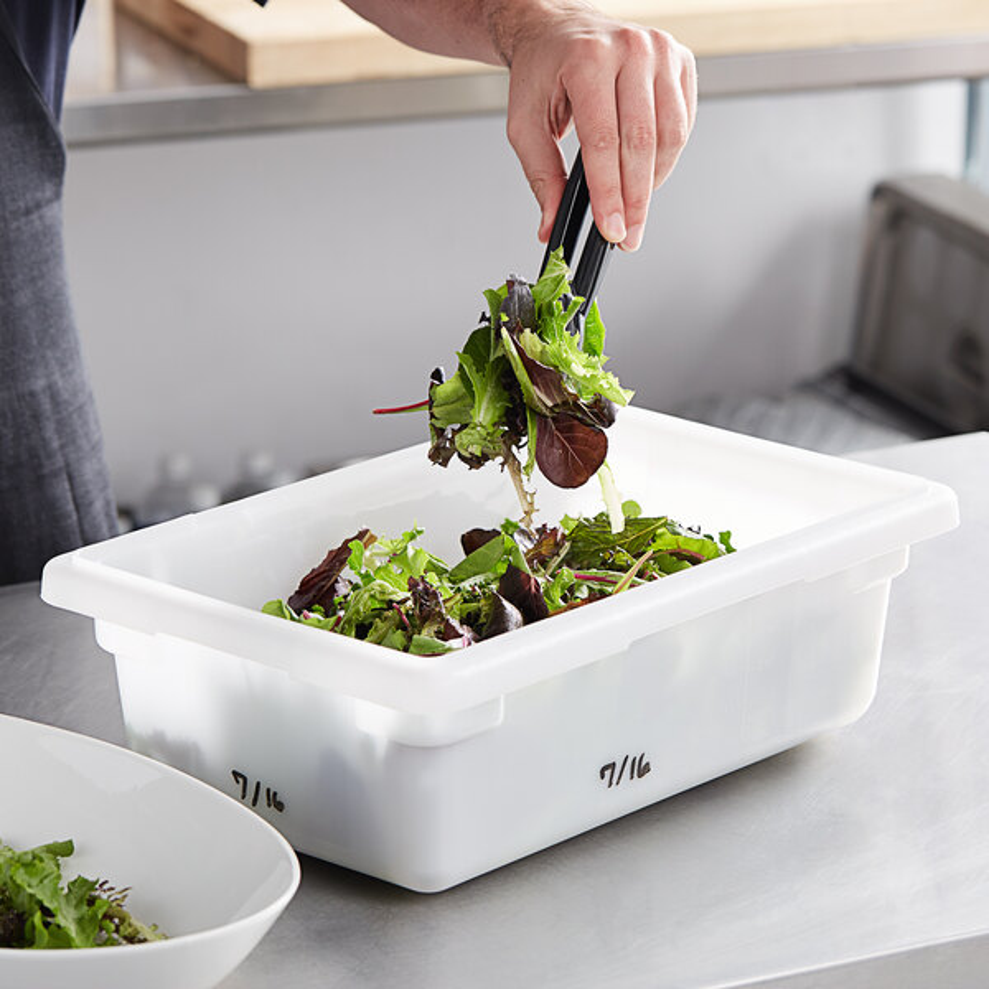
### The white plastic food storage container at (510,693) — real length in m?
0.44 m

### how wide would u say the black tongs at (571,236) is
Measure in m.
0.04 m

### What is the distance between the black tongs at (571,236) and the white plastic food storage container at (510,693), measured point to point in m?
0.38 m

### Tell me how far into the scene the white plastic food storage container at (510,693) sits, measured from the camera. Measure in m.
1.31 m

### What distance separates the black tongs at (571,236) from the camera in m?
1.60 m

